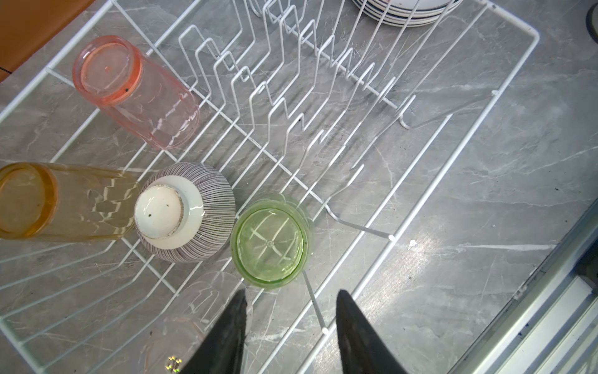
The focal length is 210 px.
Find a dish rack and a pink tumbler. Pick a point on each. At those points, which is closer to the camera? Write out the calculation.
Dish rack: at (225, 72), depth ≈ 30.8 cm
Pink tumbler: at (119, 79), depth ≈ 18.7 cm
Compare the depths: 18.7 < 30.8
Closer: pink tumbler
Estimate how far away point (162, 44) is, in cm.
32.0
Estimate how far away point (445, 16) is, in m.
0.303
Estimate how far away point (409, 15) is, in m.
0.268
